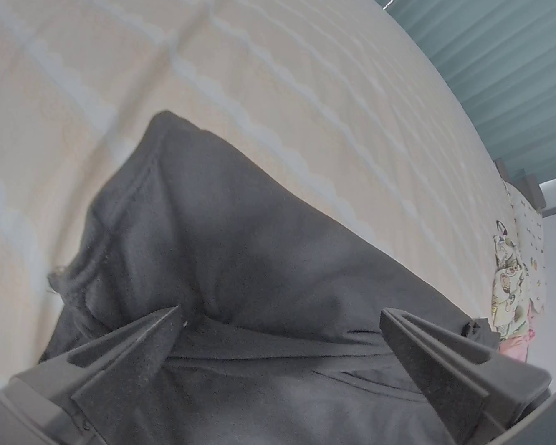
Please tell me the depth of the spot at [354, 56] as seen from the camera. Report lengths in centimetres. 26.4 centimetres
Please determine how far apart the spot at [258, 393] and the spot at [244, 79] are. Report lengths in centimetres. 21.1 centimetres
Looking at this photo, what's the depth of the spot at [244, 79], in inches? 6.0 inches
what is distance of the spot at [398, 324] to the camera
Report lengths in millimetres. 79 millimetres
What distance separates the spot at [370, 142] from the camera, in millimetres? 215 millimetres
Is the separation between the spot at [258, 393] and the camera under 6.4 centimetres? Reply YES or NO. NO
